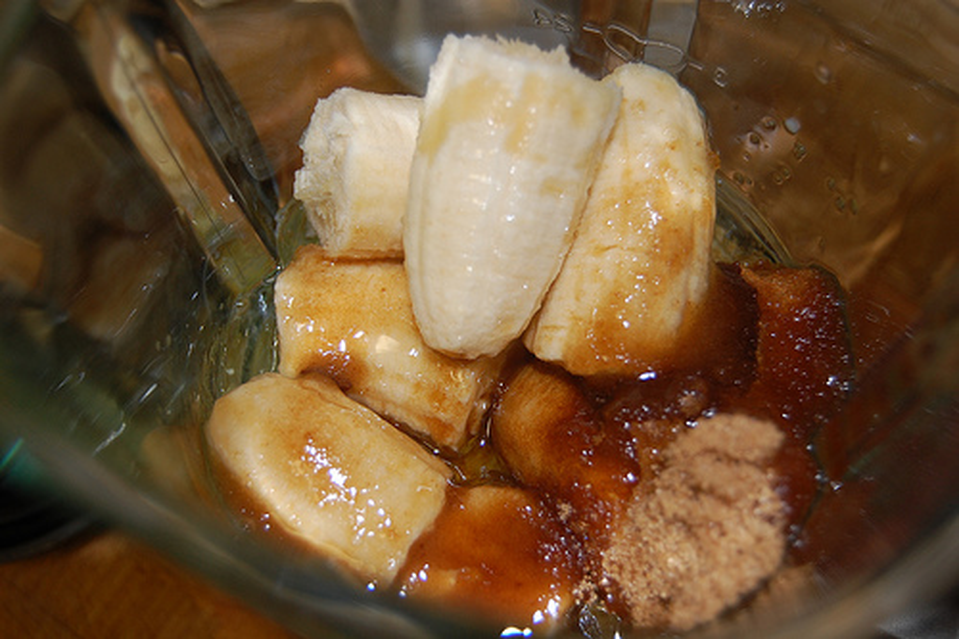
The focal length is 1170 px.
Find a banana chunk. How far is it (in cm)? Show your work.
Pixel: (499, 187)
Edges: (457, 352), (530, 48)
Size in pixels = √((530 − 457)² + (352 − 48)²) = 313 px
Actual size ≈ 5.7 cm
Distance from the camera = focal length × actual size / size in pixels = 1170 × 5.7 / 313 = 21.3 cm
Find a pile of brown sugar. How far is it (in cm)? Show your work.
Pixel: (701, 526)
Edges: (643, 626), (762, 421)
Size in pixels = √((762 − 643)² + (626 − 421)²) = 237 px
Actual size ≈ 4.1 cm
Distance from the camera = focal length × actual size / size in pixels = 1170 × 4.1 / 237 = 20.2 cm
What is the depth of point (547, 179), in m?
0.21
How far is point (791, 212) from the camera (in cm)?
27.3
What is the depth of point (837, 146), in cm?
25.9
